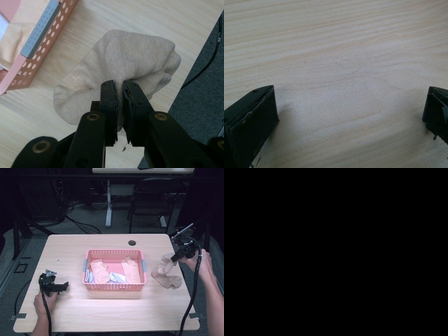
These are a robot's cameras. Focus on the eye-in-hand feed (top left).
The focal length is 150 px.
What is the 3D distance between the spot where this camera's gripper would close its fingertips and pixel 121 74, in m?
0.02

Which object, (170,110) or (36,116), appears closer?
(36,116)

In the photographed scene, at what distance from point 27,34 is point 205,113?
1080 millimetres

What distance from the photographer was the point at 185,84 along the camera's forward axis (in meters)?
0.98

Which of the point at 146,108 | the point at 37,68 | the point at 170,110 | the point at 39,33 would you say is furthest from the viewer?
the point at 170,110

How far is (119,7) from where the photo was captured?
26.9 centimetres

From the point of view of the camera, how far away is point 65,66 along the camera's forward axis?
0.867ft

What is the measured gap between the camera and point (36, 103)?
263mm

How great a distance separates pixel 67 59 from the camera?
0.868 feet

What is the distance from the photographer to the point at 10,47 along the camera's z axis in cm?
24.9

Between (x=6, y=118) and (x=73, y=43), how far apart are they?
0.584ft

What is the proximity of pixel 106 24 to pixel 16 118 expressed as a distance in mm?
231

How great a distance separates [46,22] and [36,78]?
116 millimetres

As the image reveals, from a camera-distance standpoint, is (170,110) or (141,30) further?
(170,110)

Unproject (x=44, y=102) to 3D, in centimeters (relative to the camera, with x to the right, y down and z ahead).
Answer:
(-11.9, 3.2, 26.3)

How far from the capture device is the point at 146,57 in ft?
0.33

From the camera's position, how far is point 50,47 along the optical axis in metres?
0.26

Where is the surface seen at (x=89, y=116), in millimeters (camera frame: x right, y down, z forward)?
(-10, 15, 68)

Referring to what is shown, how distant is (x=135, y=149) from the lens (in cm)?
26.8

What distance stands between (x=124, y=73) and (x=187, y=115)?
1026 millimetres

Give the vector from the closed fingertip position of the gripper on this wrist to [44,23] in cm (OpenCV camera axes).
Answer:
(-8.6, -8.0, 6.9)

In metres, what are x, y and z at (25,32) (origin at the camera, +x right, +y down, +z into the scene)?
(-0.149, -0.089, 0.255)

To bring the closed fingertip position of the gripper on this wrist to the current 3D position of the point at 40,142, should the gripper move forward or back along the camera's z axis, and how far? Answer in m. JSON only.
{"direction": "back", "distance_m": 0.058}

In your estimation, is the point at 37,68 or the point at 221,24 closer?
the point at 37,68

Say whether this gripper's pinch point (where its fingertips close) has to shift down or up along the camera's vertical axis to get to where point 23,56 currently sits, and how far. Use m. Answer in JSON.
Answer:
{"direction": "up", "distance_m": 0.040}

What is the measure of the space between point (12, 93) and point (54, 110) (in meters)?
0.08

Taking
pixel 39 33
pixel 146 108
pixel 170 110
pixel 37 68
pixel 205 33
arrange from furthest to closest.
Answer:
pixel 170 110, pixel 205 33, pixel 37 68, pixel 39 33, pixel 146 108
